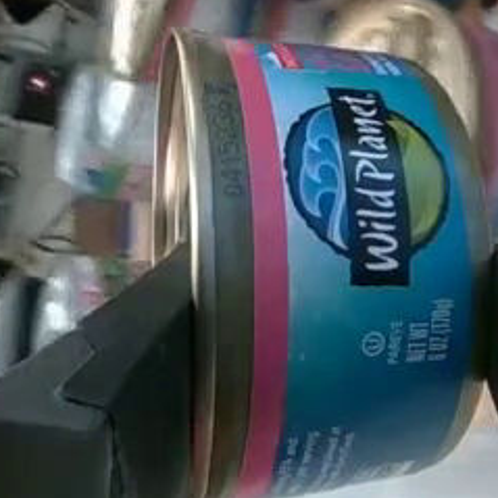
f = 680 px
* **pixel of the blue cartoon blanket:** can't see any blue cartoon blanket
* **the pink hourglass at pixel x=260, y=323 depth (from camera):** not in the image
